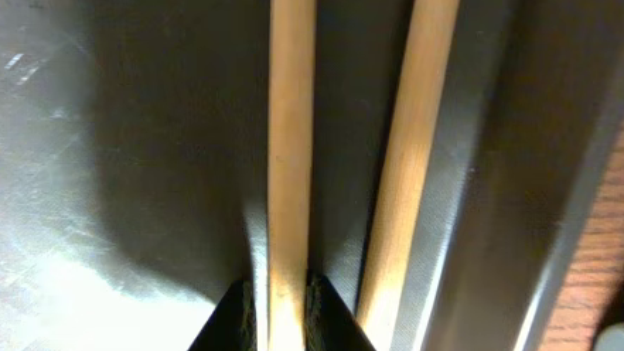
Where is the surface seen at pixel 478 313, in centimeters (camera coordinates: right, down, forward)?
(3.6, 3.0, 10.5)

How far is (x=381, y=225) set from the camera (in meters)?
0.09

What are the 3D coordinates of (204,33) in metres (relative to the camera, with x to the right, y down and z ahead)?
(-0.018, -0.024, 0.075)

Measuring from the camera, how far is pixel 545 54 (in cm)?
8.4

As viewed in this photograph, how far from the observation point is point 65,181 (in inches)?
3.23

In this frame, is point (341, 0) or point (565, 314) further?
point (565, 314)

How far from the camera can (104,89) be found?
77mm

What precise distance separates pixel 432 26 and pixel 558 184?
4.1 centimetres

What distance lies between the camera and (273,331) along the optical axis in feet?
0.30

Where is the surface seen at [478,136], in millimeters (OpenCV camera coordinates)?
(31, -7, 89)

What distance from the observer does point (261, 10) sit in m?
0.07

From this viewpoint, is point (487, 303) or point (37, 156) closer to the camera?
point (37, 156)

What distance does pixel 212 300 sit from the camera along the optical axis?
0.318 ft

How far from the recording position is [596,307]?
0.11 m

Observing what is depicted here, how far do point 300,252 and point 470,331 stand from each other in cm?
4.6

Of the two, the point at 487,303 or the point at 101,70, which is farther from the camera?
the point at 487,303

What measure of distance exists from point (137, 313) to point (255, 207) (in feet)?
0.12

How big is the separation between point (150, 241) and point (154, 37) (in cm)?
4.0

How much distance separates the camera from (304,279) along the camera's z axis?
0.09 m

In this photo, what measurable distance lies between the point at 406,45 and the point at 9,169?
0.246 feet
